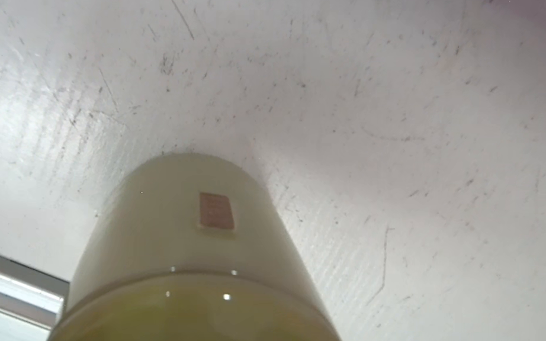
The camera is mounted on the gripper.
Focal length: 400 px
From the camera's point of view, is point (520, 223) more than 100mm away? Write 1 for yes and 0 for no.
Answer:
1
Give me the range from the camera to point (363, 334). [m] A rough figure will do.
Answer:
0.20
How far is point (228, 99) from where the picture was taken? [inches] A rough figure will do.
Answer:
6
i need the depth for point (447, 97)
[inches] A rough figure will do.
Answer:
7
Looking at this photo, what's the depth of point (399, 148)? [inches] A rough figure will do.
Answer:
7
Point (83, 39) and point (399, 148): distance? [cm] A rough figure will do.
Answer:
13
